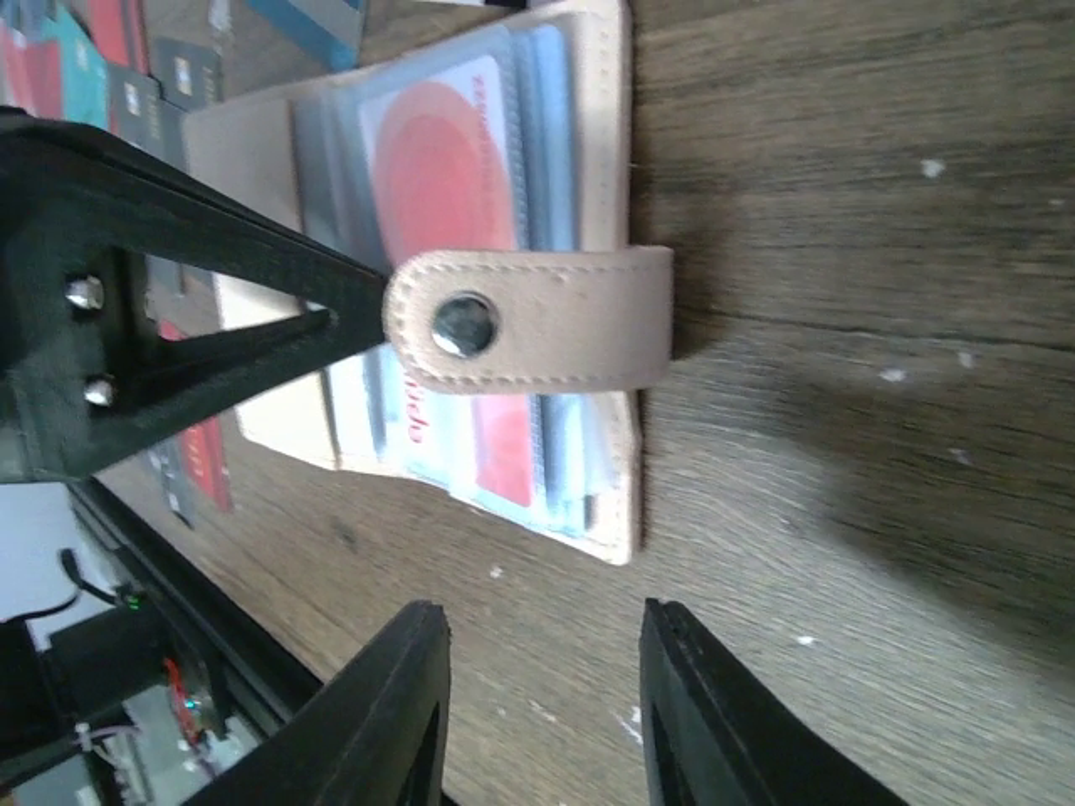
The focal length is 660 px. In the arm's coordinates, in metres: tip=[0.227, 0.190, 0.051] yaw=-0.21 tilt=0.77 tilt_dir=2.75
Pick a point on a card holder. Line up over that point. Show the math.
Card holder: pixel (583, 318)
Spot straight below the gripper: (696, 537)
Offset right in the image ~ -0.009 m
Offset up in the image ~ 0.044 m
Image right, in the arm's axes = (cos(yaw), sin(yaw)) = (cos(-0.21), sin(-0.21)) = (0.978, -0.208)
Image up, in the arm's axes = (-sin(yaw), cos(yaw)) = (0.208, 0.978)
Move = offset right * image right + offset up * image up = -0.009 * (0.978, -0.208) + 0.044 * (0.208, 0.978) = (0.000, 0.045) m
New position = tip + move = (0.227, 0.190) + (0.000, 0.045) = (0.227, 0.235) m
Length of the move = sqrt(0.000**2 + 0.045**2) = 0.045 m
Lined up before the move (within 0.02 m)? 0.045 >= 0.02, so no
